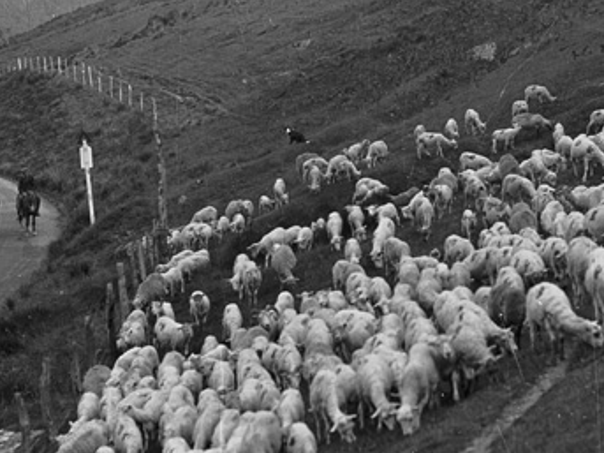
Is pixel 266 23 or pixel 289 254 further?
pixel 266 23

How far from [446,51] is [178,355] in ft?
125

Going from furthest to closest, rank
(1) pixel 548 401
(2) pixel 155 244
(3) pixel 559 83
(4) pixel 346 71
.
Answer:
(4) pixel 346 71 → (3) pixel 559 83 → (2) pixel 155 244 → (1) pixel 548 401

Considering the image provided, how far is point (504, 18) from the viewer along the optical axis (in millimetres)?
62190

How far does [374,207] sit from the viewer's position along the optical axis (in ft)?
98.1

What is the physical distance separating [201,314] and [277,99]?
33377mm

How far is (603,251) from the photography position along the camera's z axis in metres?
18.0

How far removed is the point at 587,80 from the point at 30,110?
43.5 metres

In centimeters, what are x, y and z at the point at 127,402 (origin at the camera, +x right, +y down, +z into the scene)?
(-293, 296, 1934)

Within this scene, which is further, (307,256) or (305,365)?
(307,256)

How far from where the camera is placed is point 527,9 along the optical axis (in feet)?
205

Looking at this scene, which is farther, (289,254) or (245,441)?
(289,254)

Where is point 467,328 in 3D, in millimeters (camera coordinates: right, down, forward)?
(2504, 1544, 17164)

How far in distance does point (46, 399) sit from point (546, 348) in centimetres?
895

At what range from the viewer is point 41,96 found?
249 ft

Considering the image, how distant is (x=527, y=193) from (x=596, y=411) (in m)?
14.1

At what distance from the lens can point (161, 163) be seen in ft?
158

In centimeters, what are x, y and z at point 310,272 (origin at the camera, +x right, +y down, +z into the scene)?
(22, 112, 2783)

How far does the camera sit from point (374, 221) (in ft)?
98.5

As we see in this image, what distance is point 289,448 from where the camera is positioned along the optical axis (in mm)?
15991

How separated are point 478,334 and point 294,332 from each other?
4.43 m

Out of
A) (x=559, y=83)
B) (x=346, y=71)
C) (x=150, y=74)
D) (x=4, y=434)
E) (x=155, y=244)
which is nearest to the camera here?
(x=4, y=434)

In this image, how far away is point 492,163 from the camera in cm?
3233
